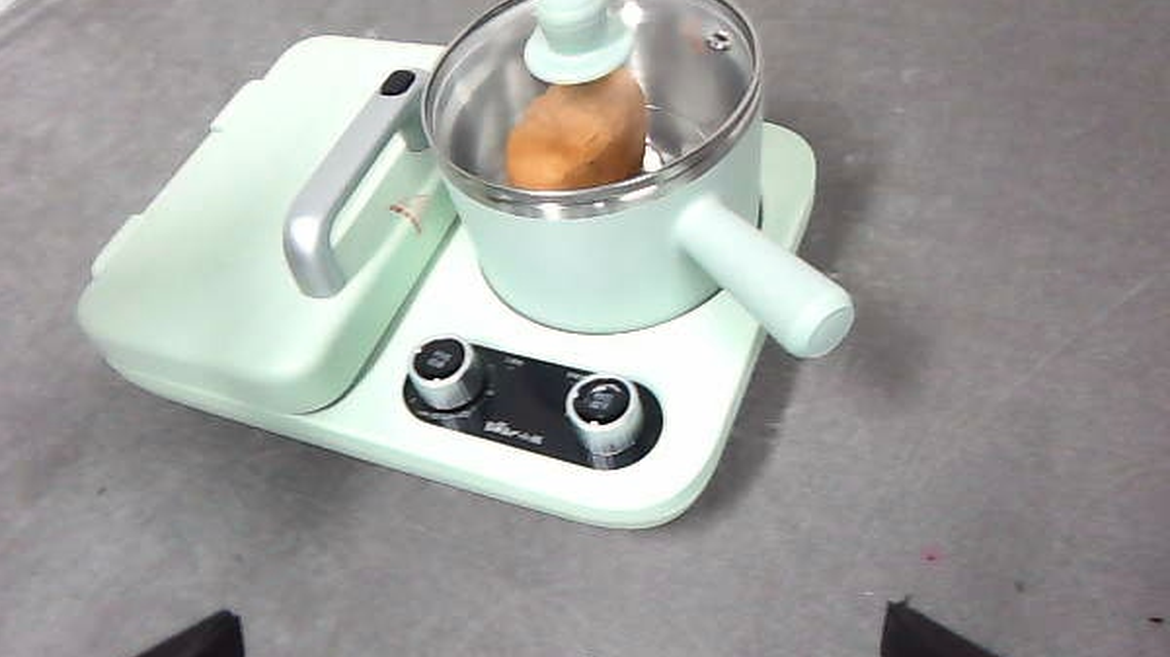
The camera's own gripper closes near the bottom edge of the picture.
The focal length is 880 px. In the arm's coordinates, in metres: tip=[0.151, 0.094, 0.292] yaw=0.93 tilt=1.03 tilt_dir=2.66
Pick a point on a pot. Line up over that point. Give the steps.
Pot: at (605, 254)
Spot straight below the gripper: below the image
Offset right in the image ≈ -0.020 m
Offset up in the image ≈ 0.243 m
Image right, in the arm's axes = (cos(yaw), sin(yaw)) = (cos(0.93), sin(0.93)) = (0.598, 0.802)
Image up, in the arm's axes = (-sin(yaw), cos(yaw)) = (-0.802, 0.598)
Move = offset right · image right + offset up · image up = -0.020 · (0.598, 0.802) + 0.243 · (-0.802, 0.598) = (-0.207, 0.129) m
Target = tip + move = (0.151, 0.094) + (-0.207, 0.129) = (-0.056, 0.223) m
Length of the move = √((-0.207)² + 0.129²) = 0.244 m
Lined up before the move (within 0.02 m)? 0.244 ≥ 0.02, so no
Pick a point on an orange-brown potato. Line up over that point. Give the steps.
Orange-brown potato: at (578, 133)
Spot straight below the gripper: below the image
Offset right in the image ≈ -0.026 m
Offset up in the image ≈ 0.294 m
Image right, in the arm's axes = (cos(yaw), sin(yaw)) = (cos(0.93), sin(0.93)) = (0.598, 0.802)
Image up, in the arm's axes = (-sin(yaw), cos(yaw)) = (-0.802, 0.598)
Move = offset right · image right + offset up · image up = -0.026 · (0.598, 0.802) + 0.294 · (-0.802, 0.598) = (-0.251, 0.155) m
Target = tip + move = (0.151, 0.094) + (-0.251, 0.155) = (-0.100, 0.249) m
Length of the move = √((-0.251)² + 0.155²) = 0.295 m
Lined up before the move (within 0.02 m)? 0.295 ≥ 0.02, so no
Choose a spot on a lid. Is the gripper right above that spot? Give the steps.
Lid: at (593, 59)
Spot straight below the gripper: below the image
Offset right in the image ≈ -0.012 m
Offset up in the image ≈ 0.295 m
Image right, in the arm's axes = (cos(yaw), sin(yaw)) = (cos(0.93), sin(0.93)) = (0.598, 0.802)
Image up, in the arm's axes = (-sin(yaw), cos(yaw)) = (-0.802, 0.598)
Move = offset right · image right + offset up · image up = -0.012 · (0.598, 0.802) + 0.295 · (-0.802, 0.598) = (-0.244, 0.167) m
Target = tip + move = (0.151, 0.094) + (-0.244, 0.167) = (-0.093, 0.261) m
Length of the move = √((-0.244)² + 0.167²) = 0.296 m
Lined up (within 0.02 m)? 0.296 ≥ 0.02, so no
